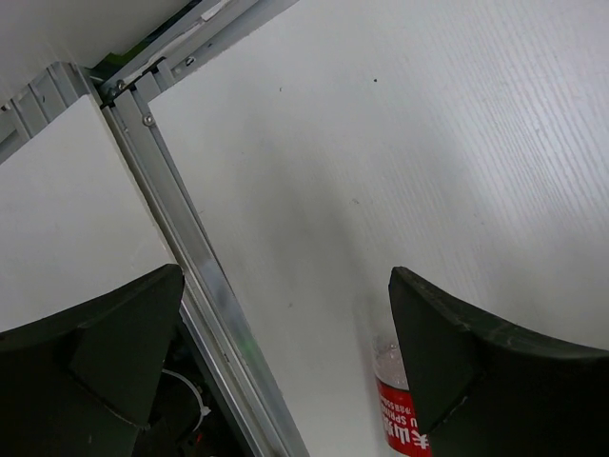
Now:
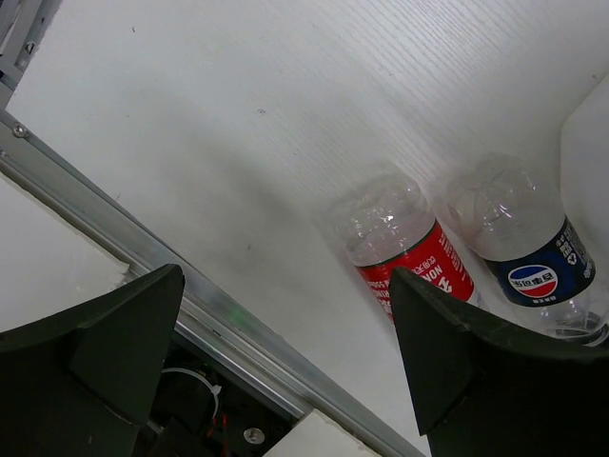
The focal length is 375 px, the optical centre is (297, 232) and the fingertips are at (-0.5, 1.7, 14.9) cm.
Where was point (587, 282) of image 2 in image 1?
out of view
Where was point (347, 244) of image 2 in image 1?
[377, 346]
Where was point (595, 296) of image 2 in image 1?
out of view
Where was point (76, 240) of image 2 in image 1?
[148, 226]
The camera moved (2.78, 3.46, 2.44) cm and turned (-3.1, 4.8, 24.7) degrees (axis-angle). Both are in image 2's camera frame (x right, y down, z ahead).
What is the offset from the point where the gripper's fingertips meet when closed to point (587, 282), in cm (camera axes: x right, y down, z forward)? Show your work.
In image 1: out of view, so can't triangulate
Estimated depth ≈ 22.1 cm
Right of the camera ≈ 17.4 cm
Down from the camera ≈ 3.0 cm
From the fingertips = (right, down, depth) - fingertips = (17.4, 3.0, 22.1) - (-0.5, 1.7, 14.9) = (17.9, 1.3, 7.2) cm
Would closing now pinch that exact spot? no
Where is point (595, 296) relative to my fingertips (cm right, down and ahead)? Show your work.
In image 1: out of view, so can't triangulate
Estimated depth ≈ 26.7 cm
Right of the camera ≈ 21.5 cm
Down from the camera ≈ 4.7 cm
From the fingertips = (right, down, depth) - fingertips = (21.5, 4.7, 26.7) - (-0.5, 1.7, 14.9) = (22.0, 3.0, 11.8) cm
Would closing now pinch that exact spot? no
